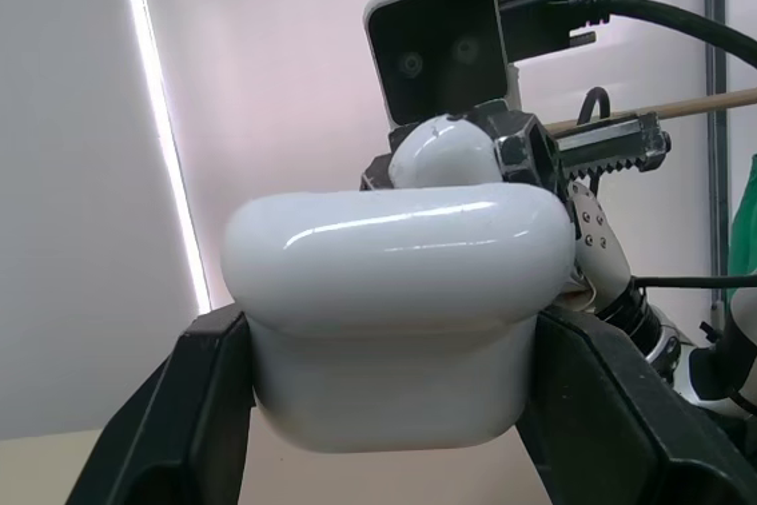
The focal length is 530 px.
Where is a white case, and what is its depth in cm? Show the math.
Pixel: (398, 309)
Endpoints: (250, 327), (538, 312)
Apparent span = √((538 - 250)² + (327 - 312)²) = 288 px
Real span ≈ 4.5 cm
Depth = focal length · real span / apparent span = 530 · 4.5 / 288 = 8.3 cm
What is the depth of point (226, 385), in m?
0.08
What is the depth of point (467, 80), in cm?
17.7
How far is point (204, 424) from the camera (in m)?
0.07
